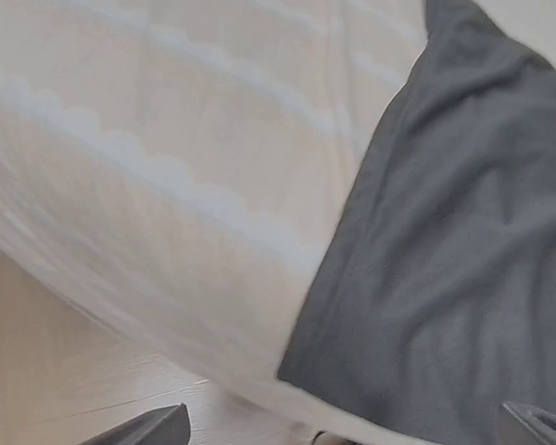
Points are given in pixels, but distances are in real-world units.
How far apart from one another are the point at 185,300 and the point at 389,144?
5.54 inches

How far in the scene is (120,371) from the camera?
1.521ft

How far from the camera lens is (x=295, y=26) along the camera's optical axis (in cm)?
21.8

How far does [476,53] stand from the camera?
247 mm

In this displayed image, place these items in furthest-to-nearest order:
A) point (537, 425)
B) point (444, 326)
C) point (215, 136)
1. point (215, 136)
2. point (444, 326)
3. point (537, 425)

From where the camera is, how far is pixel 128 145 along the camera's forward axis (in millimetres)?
160

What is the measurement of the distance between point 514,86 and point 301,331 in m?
0.277

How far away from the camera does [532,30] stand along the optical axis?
0.356 metres

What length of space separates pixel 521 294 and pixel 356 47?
196mm

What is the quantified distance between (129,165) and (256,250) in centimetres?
7.3

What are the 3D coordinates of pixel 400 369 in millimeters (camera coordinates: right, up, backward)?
(54, -67, -138)

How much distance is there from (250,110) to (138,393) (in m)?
0.457

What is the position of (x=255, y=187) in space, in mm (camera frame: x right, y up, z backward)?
(-11, 16, -160)

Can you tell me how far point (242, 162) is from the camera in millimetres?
164

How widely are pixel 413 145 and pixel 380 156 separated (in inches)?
0.92

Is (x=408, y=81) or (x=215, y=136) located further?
(x=408, y=81)

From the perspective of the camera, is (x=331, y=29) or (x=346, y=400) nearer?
(x=346, y=400)

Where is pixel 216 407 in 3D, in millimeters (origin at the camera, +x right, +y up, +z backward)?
(-101, -274, -469)

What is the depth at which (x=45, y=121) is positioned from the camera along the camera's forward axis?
16.2 centimetres

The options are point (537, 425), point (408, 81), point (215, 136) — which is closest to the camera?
point (537, 425)

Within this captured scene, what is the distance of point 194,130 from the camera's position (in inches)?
6.57

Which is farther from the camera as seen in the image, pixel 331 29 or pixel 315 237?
pixel 331 29

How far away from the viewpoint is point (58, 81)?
0.167 m
